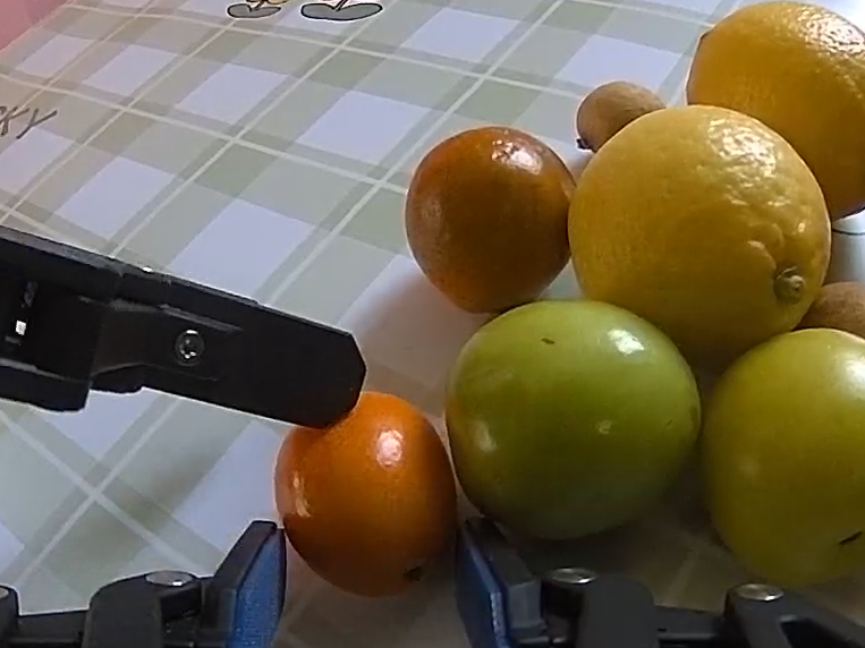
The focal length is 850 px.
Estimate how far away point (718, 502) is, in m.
0.14
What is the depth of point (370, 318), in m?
0.22
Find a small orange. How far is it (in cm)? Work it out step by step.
Pixel: (366, 492)
Edge pixels: (329, 425), (416, 582)
Size in pixels = √((416 - 329)² + (582 - 425)²) = 179 px
Real size ≈ 3.1 cm
Depth = focal length × real size / size in pixels = 850 × 3.1 / 179 = 14.7 cm
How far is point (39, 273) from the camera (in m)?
0.09
